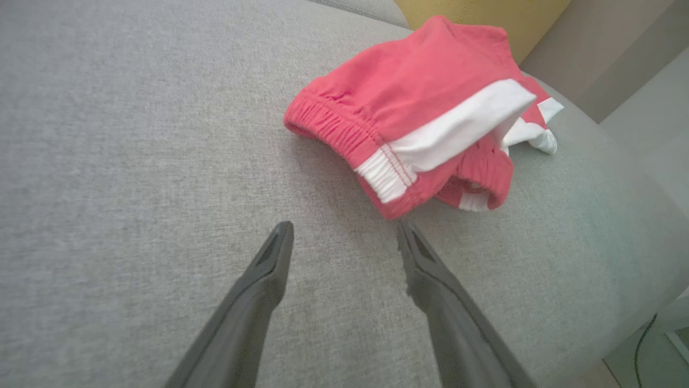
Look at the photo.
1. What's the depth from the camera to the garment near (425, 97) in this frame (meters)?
Roughly 0.113 m.
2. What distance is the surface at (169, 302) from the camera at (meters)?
Roughly 0.096 m.
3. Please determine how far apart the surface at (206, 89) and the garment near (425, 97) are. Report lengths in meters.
Roughly 0.127 m.
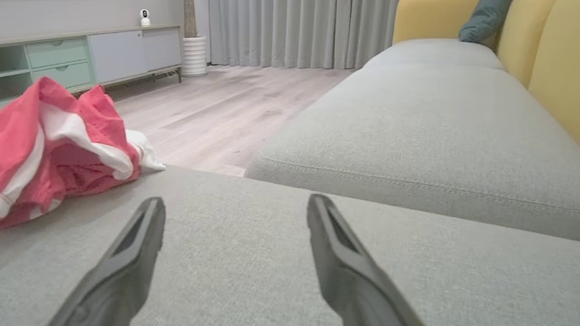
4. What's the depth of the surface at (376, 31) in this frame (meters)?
Roughly 3.623 m.
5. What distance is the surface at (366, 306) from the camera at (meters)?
Roughly 0.073 m.
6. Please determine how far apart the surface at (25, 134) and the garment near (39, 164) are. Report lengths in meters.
Roughly 0.033 m.
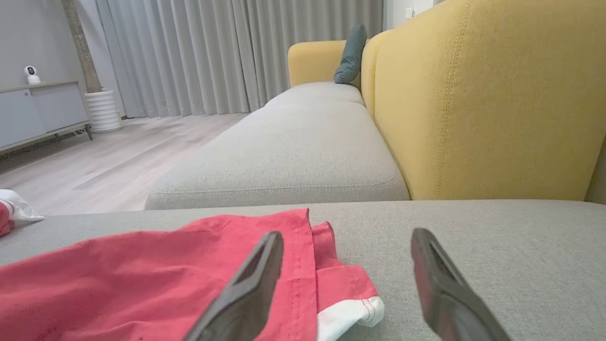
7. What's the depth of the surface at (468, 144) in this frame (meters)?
Roughly 0.521 m.
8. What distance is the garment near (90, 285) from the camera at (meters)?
Roughly 0.237 m.
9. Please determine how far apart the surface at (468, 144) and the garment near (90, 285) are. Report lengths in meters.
Roughly 0.536 m.
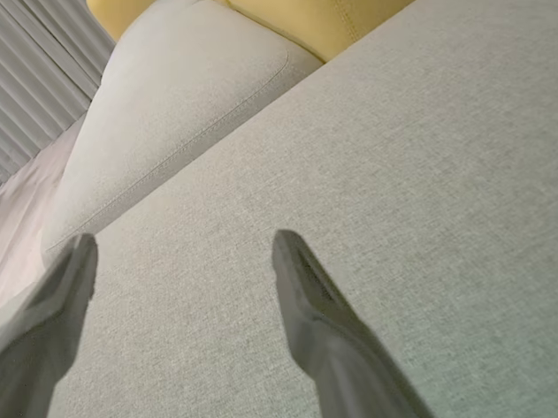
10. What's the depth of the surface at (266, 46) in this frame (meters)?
Roughly 0.714 m.
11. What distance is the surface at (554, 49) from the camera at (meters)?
Roughly 0.270 m.
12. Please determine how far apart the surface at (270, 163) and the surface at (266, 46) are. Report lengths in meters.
Roughly 0.437 m.
